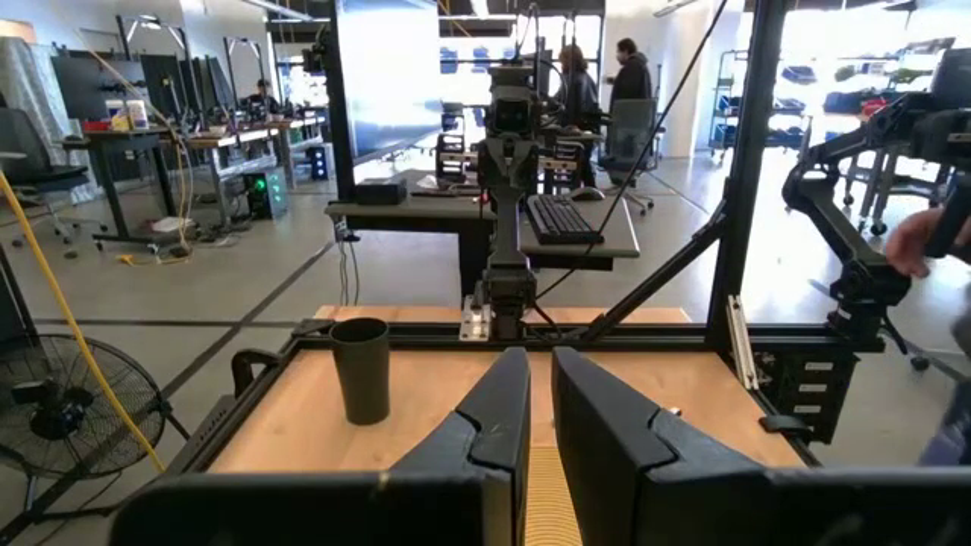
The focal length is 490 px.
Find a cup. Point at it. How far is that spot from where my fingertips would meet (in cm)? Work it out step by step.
Where the fingertips would meet: pixel (535, 364), depth ≈ 11.0 cm
Cup: pixel (358, 334), depth ≈ 66.1 cm
Ahead = object depth − fingertip depth = 66.1 − 11.0 = 55.1 cm
Right of the fingertips ≈ -18.6 cm
Down from the fingertips ≈ 5.6 cm
Total distance = √(ahead² + right² + down²) = √(55.1² + (-18.6)² + 5.6²) = 58.4 cm
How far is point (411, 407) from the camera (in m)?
0.695
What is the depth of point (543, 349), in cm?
83.6
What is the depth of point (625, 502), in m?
0.064
